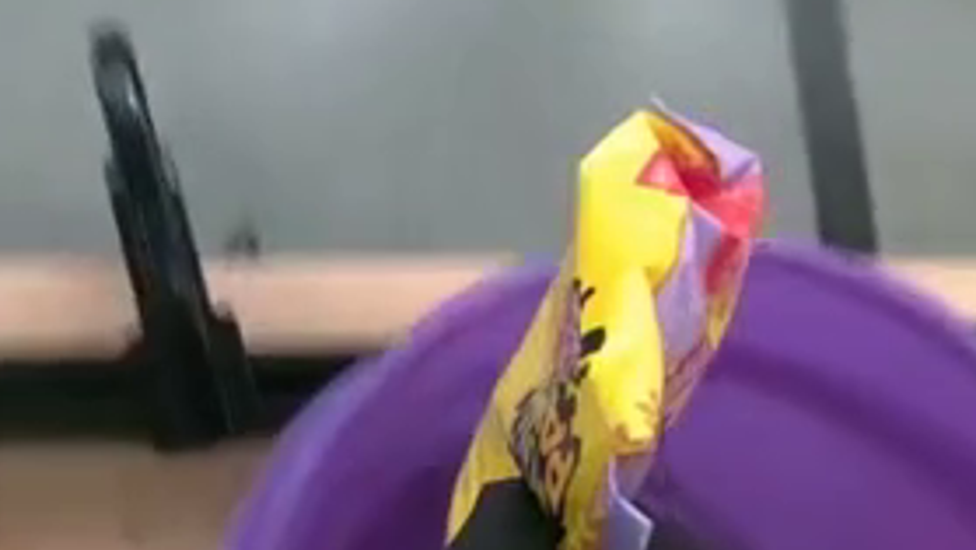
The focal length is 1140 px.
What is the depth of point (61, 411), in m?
0.254
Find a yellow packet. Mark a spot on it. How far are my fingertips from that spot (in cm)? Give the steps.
Where the fingertips would meet: at (572, 531), depth ≈ 10.9 cm
Yellow packet: at (631, 320), depth ≈ 8.8 cm
Forward = object depth - fingertip depth = 8.8 - 10.9 = -2.1 cm
Right of the fingertips ≈ 0.3 cm
Down from the fingertips ≈ -2.0 cm
Distance = √(forward² + right² + down²) = √((-2.1)² + 0.3² + (-2.0)²) = 2.9 cm
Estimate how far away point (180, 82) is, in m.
1.198
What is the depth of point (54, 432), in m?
0.258
